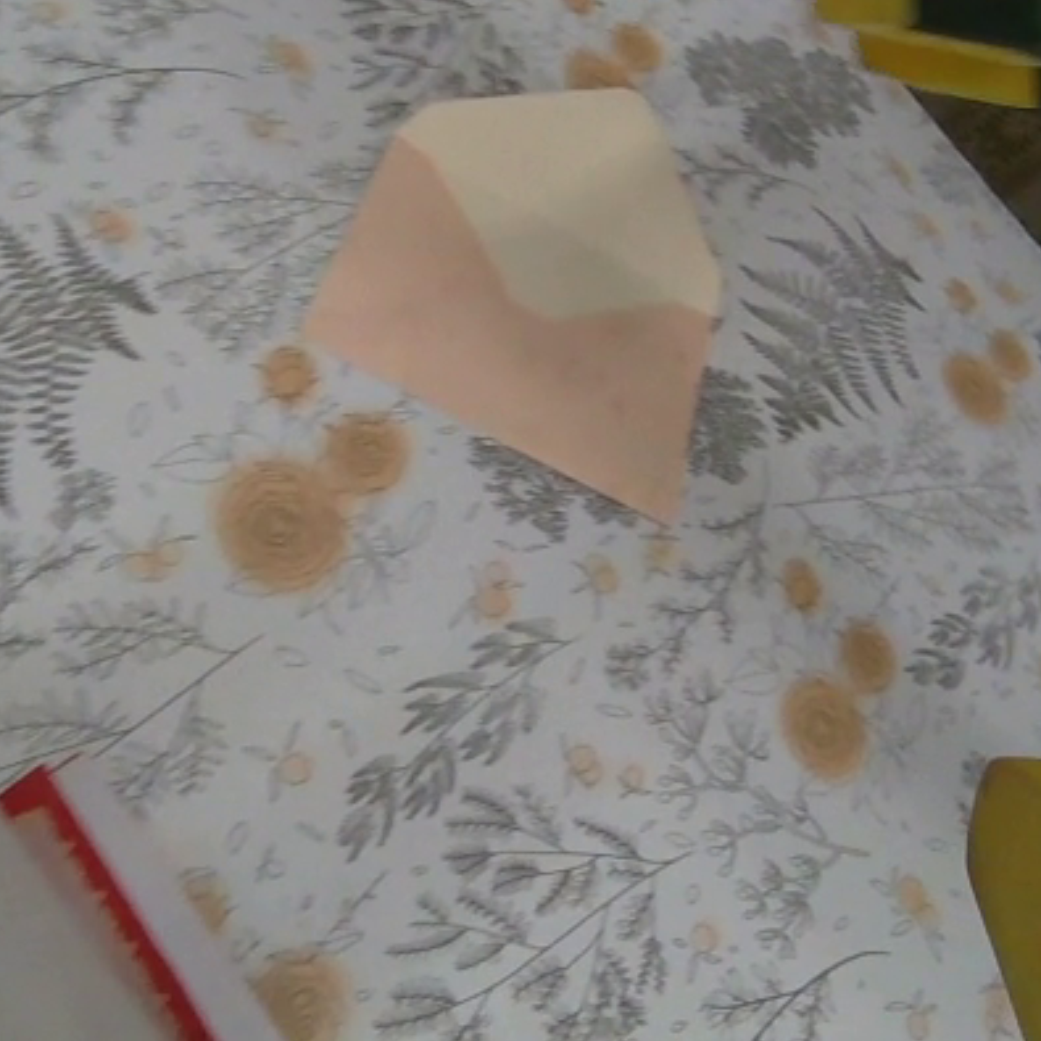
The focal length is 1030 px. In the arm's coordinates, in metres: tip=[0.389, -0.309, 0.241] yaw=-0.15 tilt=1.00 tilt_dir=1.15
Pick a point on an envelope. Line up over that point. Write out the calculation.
Envelope: at (525, 275)
Going straight down, the gripper lands at: (163, 926)
Offset right in the image ≈ 0.126 m
Offset up in the image ≈ 0.249 m
Image right, in the arm's axes = (cos(yaw), sin(yaw)) = (cos(-0.15), sin(-0.15)) = (0.989, -0.149)
Image up, in the arm's axes = (-sin(yaw), cos(yaw)) = (0.149, 0.989)
Move = offset right × image right + offset up × image up = 0.126 × (0.989, -0.149) + 0.249 × (0.149, 0.989) = (0.162, 0.227) m
Target = tip + move = (0.389, -0.309) + (0.162, 0.227) = (0.551, -0.082) m
Distance to move = √(0.162² + 0.227²) = 0.279 m
Lined up to begin with (within 0.02 m)? 0.279 ≥ 0.02, so no
